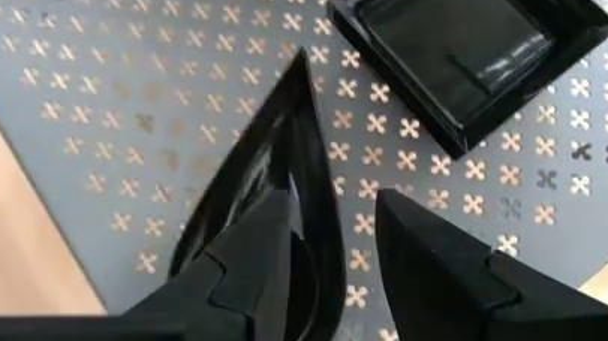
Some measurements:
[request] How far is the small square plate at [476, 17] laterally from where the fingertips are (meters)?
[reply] right: 0.046 meters
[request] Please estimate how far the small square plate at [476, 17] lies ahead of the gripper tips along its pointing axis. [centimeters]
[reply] 5.9 centimeters
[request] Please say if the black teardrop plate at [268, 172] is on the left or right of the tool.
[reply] left
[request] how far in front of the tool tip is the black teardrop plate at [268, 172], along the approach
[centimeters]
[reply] 4.0 centimeters
